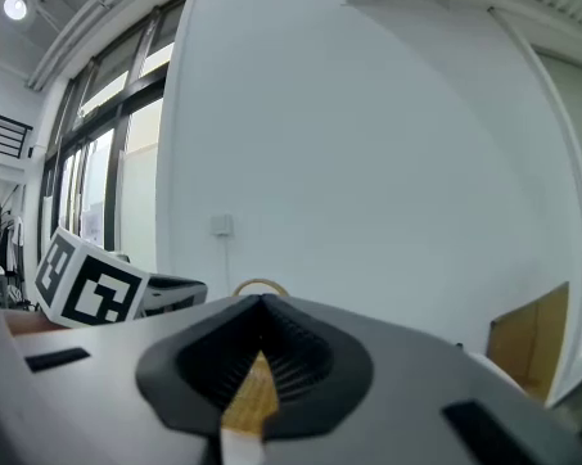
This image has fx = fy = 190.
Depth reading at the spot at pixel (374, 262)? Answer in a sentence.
The distance from the camera to the spot at pixel (374, 262) is 0.68 metres.

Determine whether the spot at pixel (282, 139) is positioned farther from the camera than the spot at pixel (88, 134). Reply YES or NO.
NO.

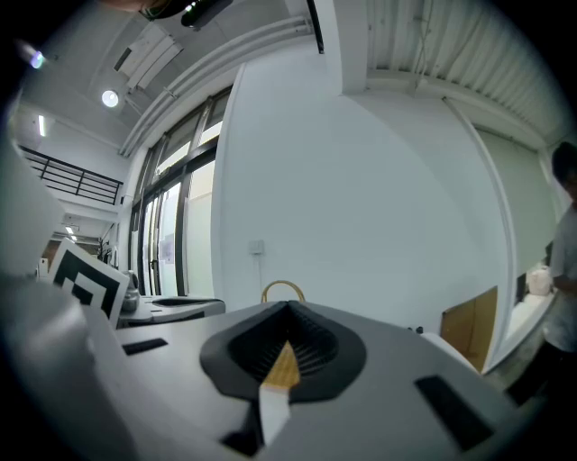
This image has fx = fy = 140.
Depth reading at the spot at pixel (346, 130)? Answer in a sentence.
The distance from the camera to the spot at pixel (346, 130) is 0.76 metres.

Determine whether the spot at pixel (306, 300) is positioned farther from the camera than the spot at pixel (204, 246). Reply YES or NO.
NO.

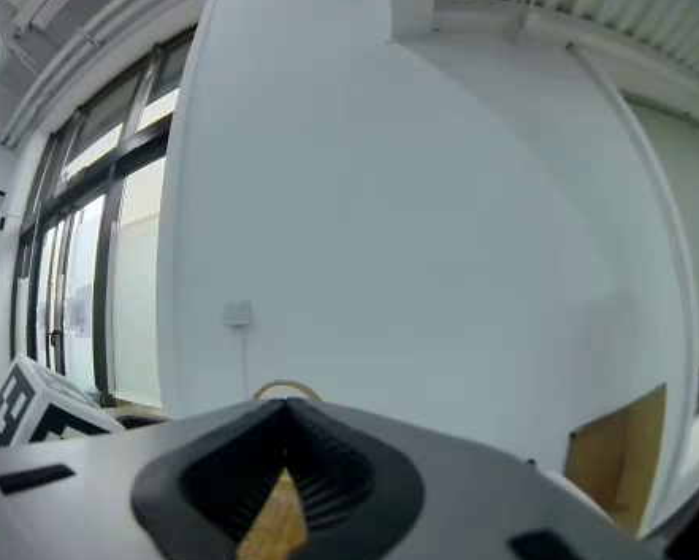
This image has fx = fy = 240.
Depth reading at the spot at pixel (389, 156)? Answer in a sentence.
The distance from the camera to the spot at pixel (389, 156) is 0.78 metres.

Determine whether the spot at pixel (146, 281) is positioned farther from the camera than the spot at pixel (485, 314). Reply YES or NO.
YES.

